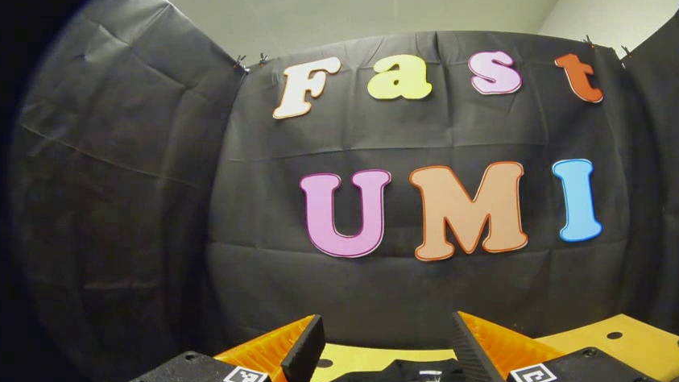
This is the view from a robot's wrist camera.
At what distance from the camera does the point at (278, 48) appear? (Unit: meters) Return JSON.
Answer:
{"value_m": 2.160}
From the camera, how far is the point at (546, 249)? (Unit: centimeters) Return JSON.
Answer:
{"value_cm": 51.9}
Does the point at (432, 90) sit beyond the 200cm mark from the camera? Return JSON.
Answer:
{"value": false}
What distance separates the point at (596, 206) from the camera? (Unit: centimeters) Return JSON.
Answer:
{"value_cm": 45.2}
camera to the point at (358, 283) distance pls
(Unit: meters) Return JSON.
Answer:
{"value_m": 0.704}
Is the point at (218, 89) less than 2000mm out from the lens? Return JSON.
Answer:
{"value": true}
